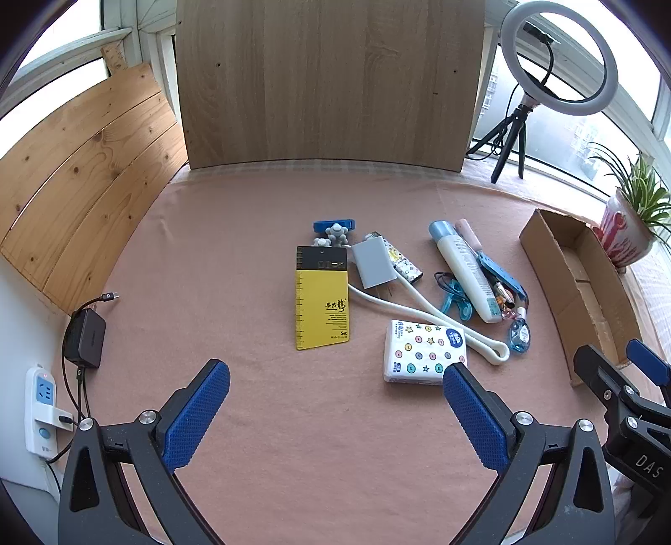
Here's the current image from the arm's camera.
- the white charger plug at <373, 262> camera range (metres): 0.26
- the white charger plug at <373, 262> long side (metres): 0.05
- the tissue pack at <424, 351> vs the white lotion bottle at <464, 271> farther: white lotion bottle
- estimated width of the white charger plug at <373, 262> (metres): 0.04
